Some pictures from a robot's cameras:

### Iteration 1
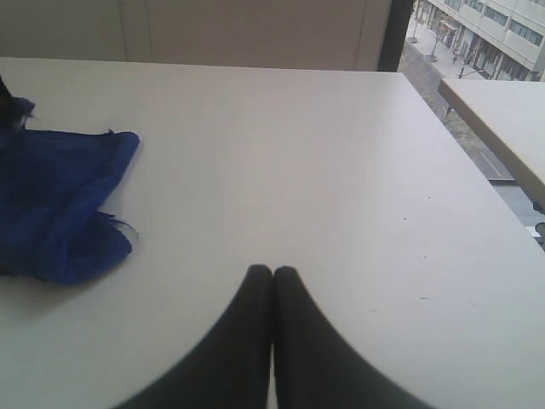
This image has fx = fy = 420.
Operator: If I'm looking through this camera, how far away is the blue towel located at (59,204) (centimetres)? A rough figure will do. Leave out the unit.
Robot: 38
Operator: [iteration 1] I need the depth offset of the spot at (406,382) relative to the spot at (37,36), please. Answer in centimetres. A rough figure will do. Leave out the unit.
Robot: -57
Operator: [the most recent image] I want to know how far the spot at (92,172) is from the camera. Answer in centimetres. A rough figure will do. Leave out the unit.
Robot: 43

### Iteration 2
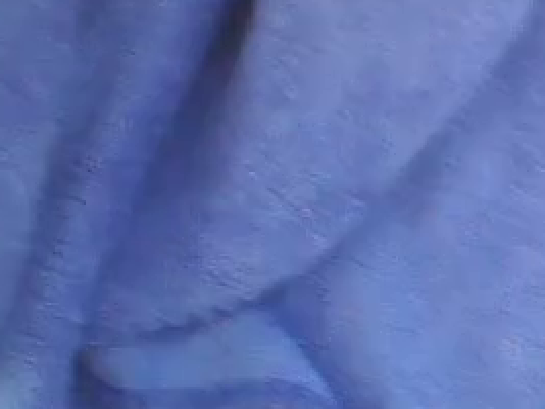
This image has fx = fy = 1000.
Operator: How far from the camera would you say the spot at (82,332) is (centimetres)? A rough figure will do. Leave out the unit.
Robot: 18
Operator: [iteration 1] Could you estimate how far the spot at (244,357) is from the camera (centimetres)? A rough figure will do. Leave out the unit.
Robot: 7
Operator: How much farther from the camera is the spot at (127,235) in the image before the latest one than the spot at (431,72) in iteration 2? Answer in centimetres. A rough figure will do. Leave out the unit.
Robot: 20

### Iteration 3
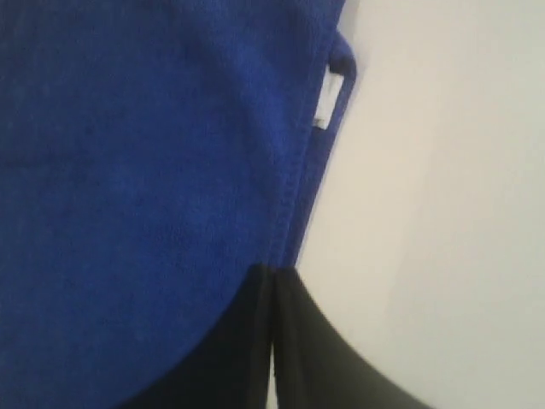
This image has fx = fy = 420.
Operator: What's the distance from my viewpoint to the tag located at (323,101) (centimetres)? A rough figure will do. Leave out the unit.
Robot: 19
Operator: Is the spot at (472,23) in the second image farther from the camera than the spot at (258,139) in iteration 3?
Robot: No
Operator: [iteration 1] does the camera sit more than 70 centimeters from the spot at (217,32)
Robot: Yes
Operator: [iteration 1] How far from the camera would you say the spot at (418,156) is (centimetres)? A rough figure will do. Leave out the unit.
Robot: 50
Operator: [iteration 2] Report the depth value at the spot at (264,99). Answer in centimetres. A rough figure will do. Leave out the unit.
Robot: 17
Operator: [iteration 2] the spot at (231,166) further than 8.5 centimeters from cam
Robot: Yes
